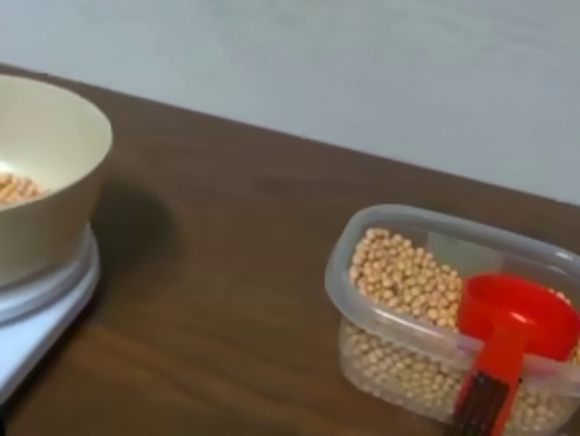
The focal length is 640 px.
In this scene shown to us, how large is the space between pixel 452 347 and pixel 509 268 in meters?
0.11

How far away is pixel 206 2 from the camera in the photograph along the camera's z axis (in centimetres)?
59.4

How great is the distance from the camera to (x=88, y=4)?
2.043 ft

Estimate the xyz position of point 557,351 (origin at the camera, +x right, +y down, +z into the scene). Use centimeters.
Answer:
(14.0, 6.9, 33.9)

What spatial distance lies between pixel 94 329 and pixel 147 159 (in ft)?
0.68

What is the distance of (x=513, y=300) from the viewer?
1.230ft

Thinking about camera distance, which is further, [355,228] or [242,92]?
[242,92]

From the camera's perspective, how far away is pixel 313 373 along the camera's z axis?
0.38m

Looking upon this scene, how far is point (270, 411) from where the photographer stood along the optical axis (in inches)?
13.77

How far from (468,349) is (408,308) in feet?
0.20

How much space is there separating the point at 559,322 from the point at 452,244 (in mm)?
76

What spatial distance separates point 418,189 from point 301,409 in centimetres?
28.8

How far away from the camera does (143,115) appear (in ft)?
2.04

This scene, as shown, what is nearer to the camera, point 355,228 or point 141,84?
point 355,228

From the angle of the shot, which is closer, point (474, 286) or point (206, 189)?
point (474, 286)

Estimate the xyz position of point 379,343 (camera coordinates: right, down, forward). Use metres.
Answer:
(0.046, 0.064, 0.337)

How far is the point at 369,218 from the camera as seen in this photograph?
0.39m

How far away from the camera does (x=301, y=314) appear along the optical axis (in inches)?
16.43

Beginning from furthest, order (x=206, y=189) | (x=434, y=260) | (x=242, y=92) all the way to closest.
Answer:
(x=242, y=92), (x=206, y=189), (x=434, y=260)

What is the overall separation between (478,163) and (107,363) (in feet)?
1.31

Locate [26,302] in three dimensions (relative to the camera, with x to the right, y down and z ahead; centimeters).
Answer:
(-13.6, 4.3, 33.7)

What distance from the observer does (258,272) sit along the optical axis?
1.464 feet

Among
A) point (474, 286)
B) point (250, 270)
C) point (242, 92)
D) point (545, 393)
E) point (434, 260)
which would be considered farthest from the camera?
point (242, 92)
